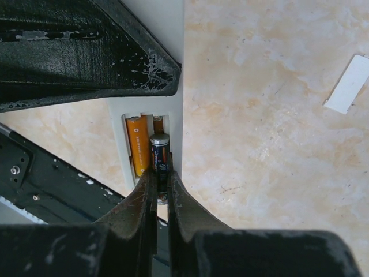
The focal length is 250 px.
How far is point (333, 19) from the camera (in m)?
0.264
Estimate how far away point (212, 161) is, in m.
0.333
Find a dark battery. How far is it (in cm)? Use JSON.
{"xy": [160, 153], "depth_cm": 12.8}
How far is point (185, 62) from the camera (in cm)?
30.5
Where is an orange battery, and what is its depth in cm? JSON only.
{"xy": [137, 144], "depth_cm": 12.7}
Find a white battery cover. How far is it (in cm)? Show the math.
Pixel: (350, 84)
Edge pixels: (340, 77), (360, 89)
Span in the image = √((360 − 340)² + (89 − 77)²) = 23 px
Physical span ≈ 2.5 cm
Depth = focal length × physical span ÷ span in the image = 250 × 2.5 ÷ 23 = 27.2 cm
